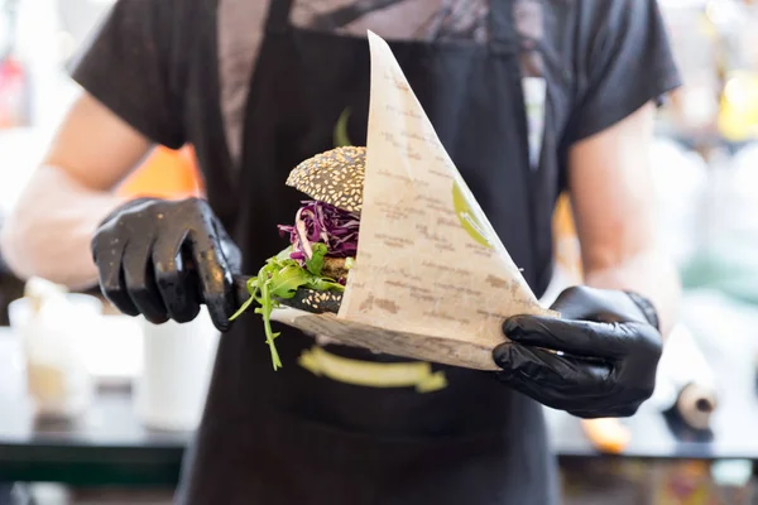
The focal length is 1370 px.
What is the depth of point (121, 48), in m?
1.132
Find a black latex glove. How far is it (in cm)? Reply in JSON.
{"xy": [586, 354], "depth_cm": 92.5}
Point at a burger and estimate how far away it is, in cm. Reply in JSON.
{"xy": [315, 240], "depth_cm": 95.5}
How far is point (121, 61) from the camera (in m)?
1.128
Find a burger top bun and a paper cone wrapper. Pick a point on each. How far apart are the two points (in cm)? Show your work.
Burger top bun: at (332, 177), depth: about 91.1 cm
Paper cone wrapper: at (421, 246), depth: about 83.4 cm
Offset in the image plane: about 7.3 cm
Depth offset = 91.1 - 83.4 = 7.7 cm
Straight-line distance = sqrt(offset in the image plane^2 + depth offset^2) = sqrt(7.3^2 + 7.7^2) = 10.6 cm
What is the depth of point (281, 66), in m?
1.096
